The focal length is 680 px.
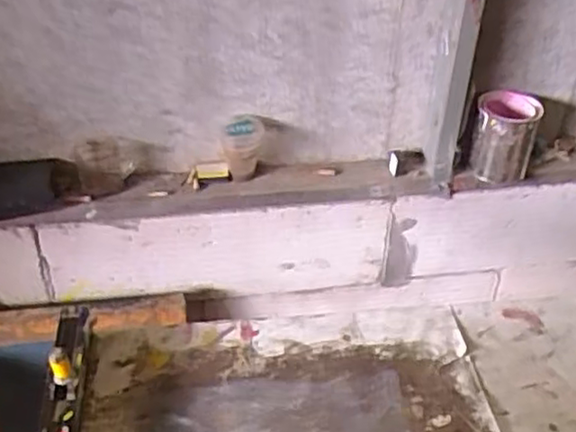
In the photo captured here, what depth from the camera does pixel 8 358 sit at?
3.940ft

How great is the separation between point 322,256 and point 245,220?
0.172 meters

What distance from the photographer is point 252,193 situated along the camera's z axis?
45.37 inches

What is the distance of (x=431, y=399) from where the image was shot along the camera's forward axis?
62.9 cm

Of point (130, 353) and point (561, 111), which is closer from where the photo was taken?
point (130, 353)

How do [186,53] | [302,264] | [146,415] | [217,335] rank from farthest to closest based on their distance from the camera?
[302,264], [186,53], [217,335], [146,415]

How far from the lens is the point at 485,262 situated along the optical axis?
1.330 meters

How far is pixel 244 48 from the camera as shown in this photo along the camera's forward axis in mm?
1070

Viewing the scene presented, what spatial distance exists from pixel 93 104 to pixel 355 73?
424 millimetres

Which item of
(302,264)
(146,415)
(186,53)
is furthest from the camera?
(302,264)

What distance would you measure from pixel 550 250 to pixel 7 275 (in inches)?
39.59

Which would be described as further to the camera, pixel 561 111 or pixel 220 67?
pixel 561 111

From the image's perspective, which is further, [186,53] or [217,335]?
[186,53]

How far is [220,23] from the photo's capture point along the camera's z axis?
1.044 metres

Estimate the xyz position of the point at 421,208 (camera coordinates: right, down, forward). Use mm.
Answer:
(242, -14, 1223)

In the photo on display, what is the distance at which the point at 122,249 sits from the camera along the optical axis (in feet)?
3.807

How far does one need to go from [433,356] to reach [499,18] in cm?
64.2

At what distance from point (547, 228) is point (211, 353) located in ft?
2.862

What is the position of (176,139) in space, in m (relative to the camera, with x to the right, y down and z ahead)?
(-0.183, -0.126, 1.145)

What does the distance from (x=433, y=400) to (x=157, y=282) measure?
67.3 centimetres

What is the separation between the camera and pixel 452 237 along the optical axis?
1281 mm

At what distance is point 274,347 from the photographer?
2.222 feet

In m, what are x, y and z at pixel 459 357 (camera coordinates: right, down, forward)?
(0.170, 0.141, 0.665)
